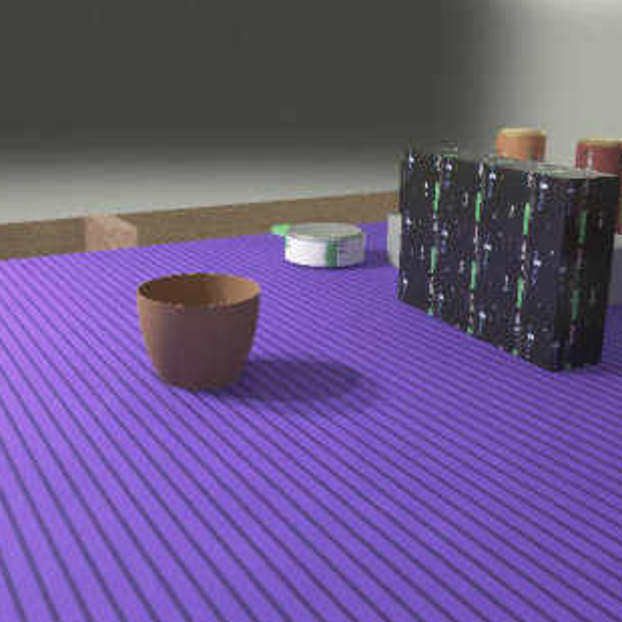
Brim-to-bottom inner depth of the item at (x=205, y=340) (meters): 0.057 m
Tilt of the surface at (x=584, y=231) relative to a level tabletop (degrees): 90°
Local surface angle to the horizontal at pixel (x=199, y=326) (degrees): 85°
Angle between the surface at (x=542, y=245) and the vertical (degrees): 0°
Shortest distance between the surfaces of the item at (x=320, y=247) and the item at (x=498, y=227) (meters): 0.115 m
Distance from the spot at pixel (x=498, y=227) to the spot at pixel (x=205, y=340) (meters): 0.243 m
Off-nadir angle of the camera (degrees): 73°
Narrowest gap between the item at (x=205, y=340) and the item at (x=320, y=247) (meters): 0.269 m
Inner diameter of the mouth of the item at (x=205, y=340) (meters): 0.082 m
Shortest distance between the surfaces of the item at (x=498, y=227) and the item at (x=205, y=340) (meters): 0.185 m
